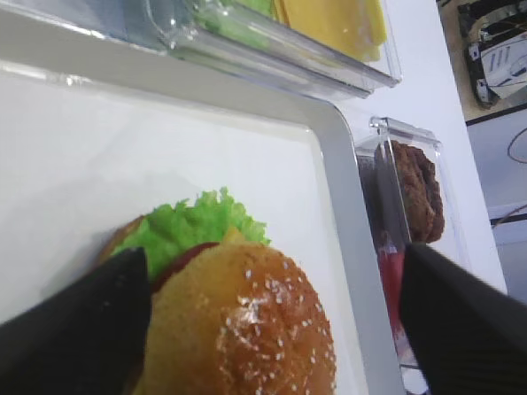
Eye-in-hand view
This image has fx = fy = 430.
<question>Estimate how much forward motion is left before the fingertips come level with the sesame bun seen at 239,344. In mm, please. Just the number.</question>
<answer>6</answer>
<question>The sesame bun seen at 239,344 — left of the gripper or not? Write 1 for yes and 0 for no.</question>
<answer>1</answer>
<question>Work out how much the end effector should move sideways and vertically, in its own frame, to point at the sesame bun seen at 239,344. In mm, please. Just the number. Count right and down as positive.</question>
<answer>-11, 23</answer>
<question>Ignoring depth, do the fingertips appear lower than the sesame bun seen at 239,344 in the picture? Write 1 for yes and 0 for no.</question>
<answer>0</answer>
